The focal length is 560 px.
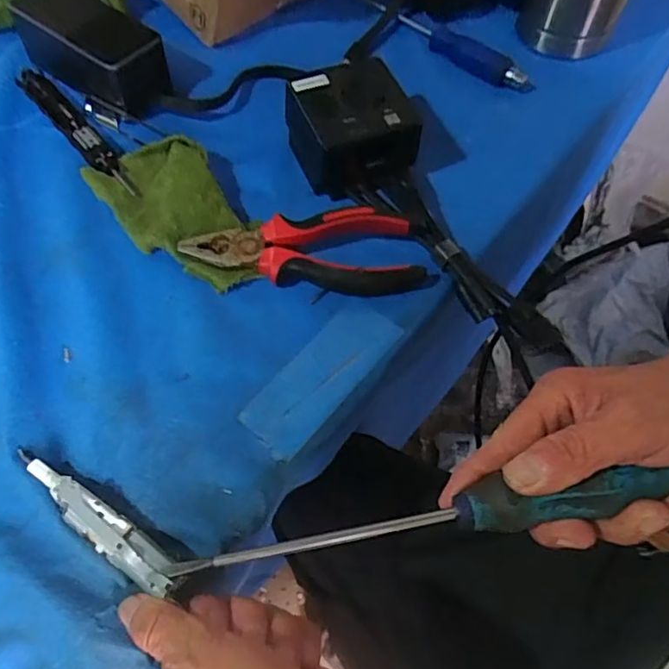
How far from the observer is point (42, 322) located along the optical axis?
1.129ft

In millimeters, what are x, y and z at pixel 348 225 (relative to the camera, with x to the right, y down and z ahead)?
(8, -69, 373)

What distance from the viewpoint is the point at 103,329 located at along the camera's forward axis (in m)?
0.347

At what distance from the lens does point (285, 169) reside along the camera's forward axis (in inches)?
16.66

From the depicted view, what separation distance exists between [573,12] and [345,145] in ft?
0.805

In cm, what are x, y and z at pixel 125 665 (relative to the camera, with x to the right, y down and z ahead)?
(-10.1, 15.9, 24.8)

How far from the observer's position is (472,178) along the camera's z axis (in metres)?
0.435

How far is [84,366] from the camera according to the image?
13.06 inches

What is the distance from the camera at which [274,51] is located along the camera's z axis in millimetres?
493

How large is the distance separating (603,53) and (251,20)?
11.73 inches

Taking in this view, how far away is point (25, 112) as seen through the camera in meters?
0.445

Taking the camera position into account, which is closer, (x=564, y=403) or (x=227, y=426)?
(x=564, y=403)

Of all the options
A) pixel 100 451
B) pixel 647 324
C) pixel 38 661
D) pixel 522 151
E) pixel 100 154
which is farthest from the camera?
pixel 647 324

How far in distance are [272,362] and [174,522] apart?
0.112 metres

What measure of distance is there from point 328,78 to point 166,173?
0.131 m

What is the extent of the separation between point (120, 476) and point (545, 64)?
18.46 inches

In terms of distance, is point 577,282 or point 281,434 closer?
point 281,434

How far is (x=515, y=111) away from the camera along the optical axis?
0.477 m

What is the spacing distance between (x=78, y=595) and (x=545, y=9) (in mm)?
553

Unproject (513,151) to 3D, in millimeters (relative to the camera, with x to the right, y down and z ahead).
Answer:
(134, -138, 454)

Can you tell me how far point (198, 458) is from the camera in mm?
305

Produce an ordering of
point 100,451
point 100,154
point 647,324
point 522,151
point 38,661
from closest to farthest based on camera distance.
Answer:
point 38,661, point 100,451, point 100,154, point 522,151, point 647,324
